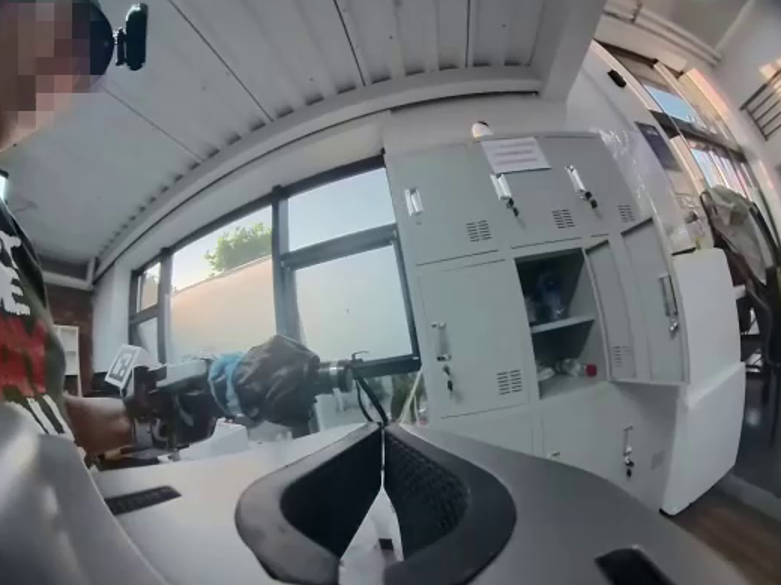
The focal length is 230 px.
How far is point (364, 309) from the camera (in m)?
1.42
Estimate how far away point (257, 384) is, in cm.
22.0
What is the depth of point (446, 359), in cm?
61.4
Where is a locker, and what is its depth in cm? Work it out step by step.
Pixel: (473, 308)
Endpoints: (423, 344), (525, 330)
Apparent size = √((525 − 423)² + (344 − 330)²) = 103 px
True size ≈ 29.2 cm
Distance from the camera = focal length × true size / apparent size = 230 × 29.2 / 103 = 65.2 cm
